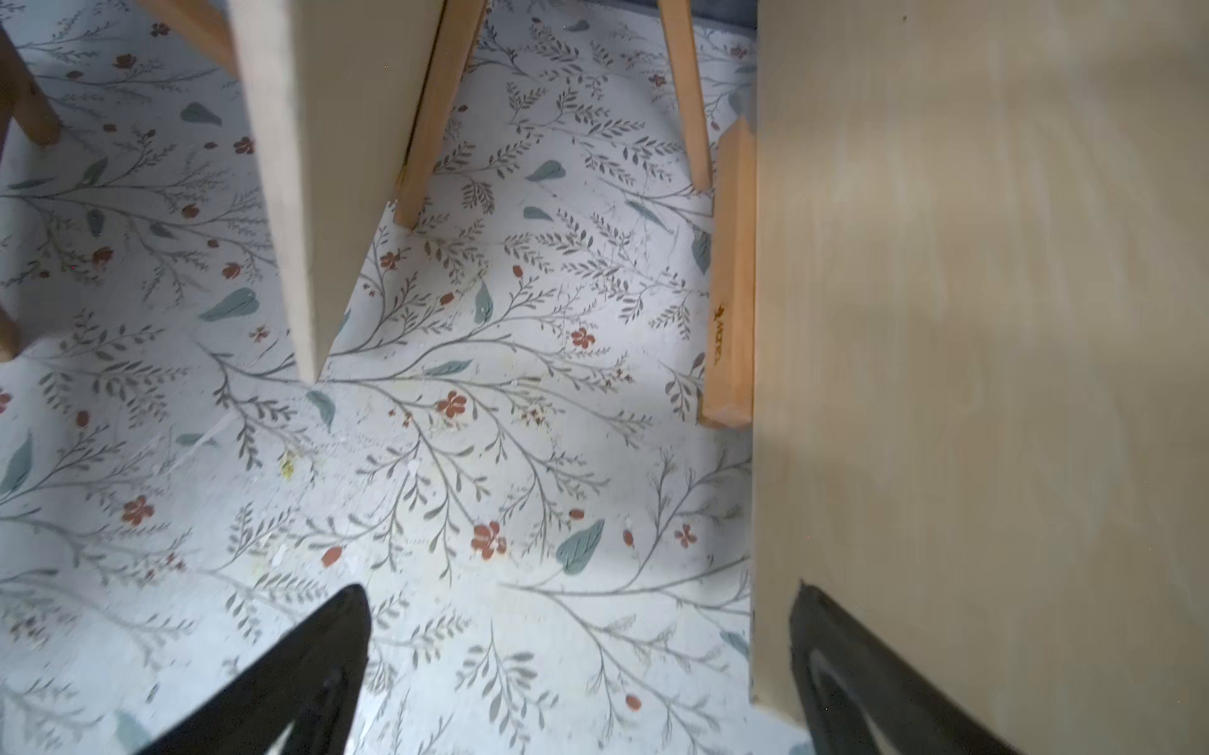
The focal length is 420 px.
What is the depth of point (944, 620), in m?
0.128
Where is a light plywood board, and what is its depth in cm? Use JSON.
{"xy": [980, 473], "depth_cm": 13.0}
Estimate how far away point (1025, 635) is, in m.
0.113
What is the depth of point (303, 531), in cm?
22.5
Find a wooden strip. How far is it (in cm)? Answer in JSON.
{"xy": [732, 255], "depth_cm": 24.6}
